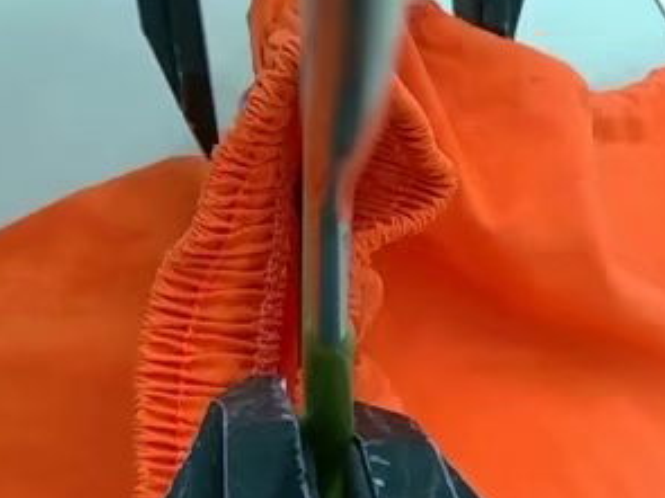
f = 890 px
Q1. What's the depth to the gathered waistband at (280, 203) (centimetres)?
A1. The camera is 12.1 cm from the gathered waistband at (280, 203).

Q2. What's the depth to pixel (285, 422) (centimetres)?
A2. The camera is 7.7 cm from pixel (285, 422).

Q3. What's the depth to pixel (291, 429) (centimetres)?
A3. The camera is 7.6 cm from pixel (291, 429).

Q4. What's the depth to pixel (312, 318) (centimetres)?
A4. The camera is 8.3 cm from pixel (312, 318).

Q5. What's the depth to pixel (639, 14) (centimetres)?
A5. The camera is 35.6 cm from pixel (639, 14).

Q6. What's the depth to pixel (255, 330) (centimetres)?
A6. The camera is 12.4 cm from pixel (255, 330).

